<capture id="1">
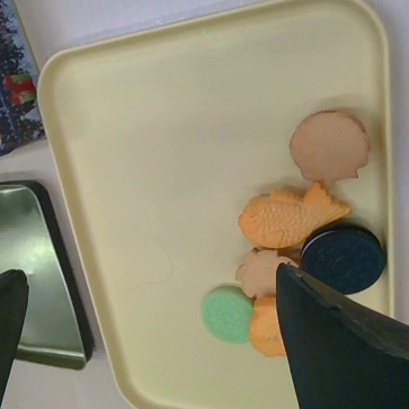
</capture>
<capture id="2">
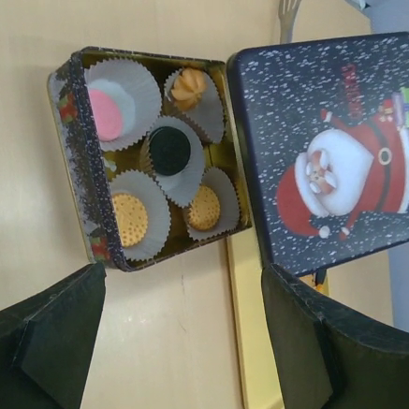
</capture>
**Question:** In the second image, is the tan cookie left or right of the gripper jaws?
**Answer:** left

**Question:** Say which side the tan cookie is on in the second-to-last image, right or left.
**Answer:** right

